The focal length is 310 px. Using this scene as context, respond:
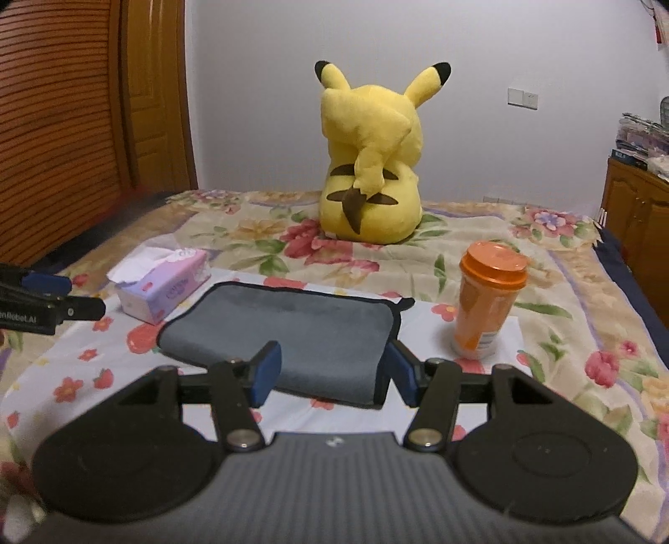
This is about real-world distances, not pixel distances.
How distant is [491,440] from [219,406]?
6.2 cm

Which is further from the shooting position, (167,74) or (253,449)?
(167,74)

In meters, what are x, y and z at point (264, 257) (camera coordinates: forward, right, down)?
(0.645, -0.154, -0.038)

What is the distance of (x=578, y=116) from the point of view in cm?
109.3

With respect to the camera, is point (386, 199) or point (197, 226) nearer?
point (386, 199)

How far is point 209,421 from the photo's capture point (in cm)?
28.0

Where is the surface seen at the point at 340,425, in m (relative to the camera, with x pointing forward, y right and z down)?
(0.284, 0.004, 0.151)

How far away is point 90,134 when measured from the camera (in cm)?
63.8

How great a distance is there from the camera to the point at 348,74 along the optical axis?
53.93 inches

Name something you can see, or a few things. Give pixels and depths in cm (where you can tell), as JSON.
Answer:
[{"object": "towel", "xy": [289, 331], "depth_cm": 39.5}, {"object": "wooden door", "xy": [84, 104]}]

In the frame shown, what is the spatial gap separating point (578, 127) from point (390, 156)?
1368mm

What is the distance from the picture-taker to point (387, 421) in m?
0.287

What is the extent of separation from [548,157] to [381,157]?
1.308m

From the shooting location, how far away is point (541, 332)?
15.79 inches

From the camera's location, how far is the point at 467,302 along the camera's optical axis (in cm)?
33.4

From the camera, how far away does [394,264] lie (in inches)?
24.00

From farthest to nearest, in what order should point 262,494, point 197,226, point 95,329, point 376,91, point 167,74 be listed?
point 167,74 > point 197,226 > point 376,91 > point 95,329 > point 262,494

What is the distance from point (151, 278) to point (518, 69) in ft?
5.678
